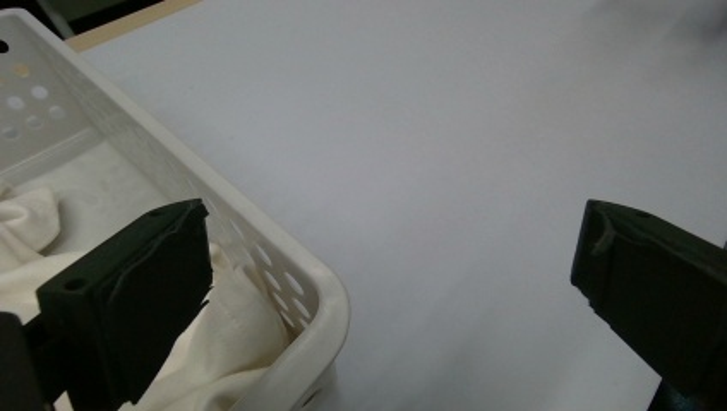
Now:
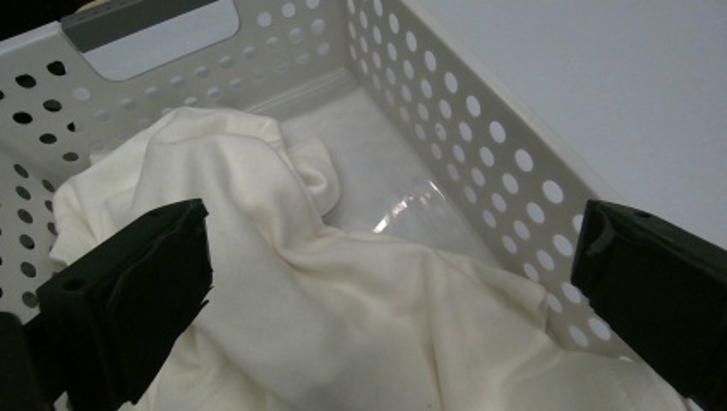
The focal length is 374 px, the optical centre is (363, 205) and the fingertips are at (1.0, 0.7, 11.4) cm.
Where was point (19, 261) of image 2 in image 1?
out of view
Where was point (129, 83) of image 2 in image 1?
out of view
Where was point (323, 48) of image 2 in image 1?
[56, 113]
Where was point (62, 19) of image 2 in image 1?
out of view
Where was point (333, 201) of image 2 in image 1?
[50, 234]
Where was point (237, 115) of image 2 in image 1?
out of view
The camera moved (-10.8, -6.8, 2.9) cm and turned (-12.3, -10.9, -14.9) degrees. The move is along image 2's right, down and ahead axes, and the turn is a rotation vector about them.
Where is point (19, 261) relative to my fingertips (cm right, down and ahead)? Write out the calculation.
In image 1: out of view, so can't triangulate
Estimated depth ≈ 16.3 cm
Right of the camera ≈ -15.2 cm
Down from the camera ≈ 2.4 cm
Offset = (right, down, depth) - fingertips = (-15.2, 2.4, 16.3) - (1.0, 0.7, 11.4) = (-16.2, 1.7, 4.9) cm
Between the fingers? no
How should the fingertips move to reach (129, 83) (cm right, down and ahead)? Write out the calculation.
In image 1: out of view, so can't triangulate
Estimated depth ≈ 20.2 cm
Right of the camera ≈ -12.8 cm
Down from the camera ≈ -6.7 cm
Offset = (right, down, depth) - fingertips = (-12.8, -6.7, 20.2) - (1.0, 0.7, 11.4) = (-13.8, -7.4, 8.8) cm
Between the fingers? no
